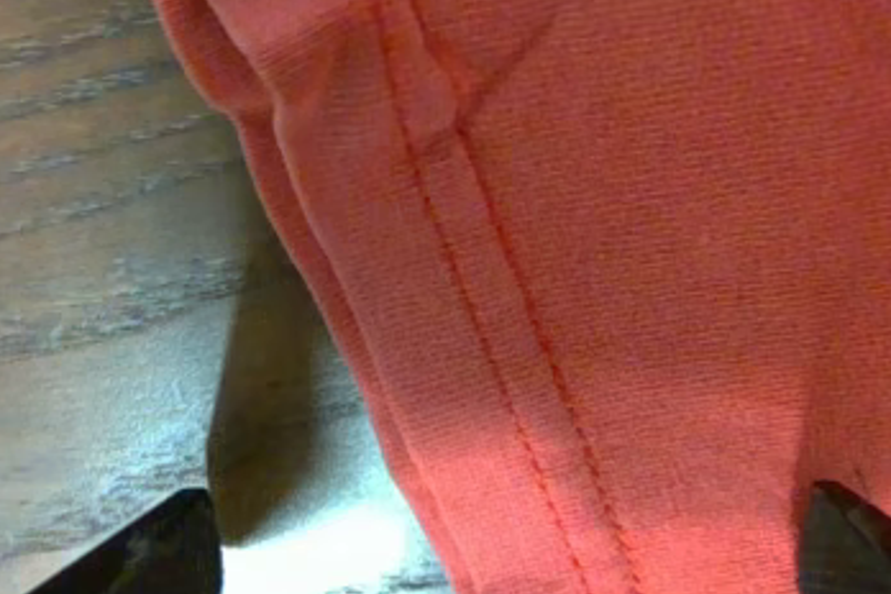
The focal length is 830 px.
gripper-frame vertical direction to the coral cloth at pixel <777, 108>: Up.
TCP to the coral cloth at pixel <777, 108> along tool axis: 1.2cm.
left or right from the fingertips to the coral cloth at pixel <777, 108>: Right.
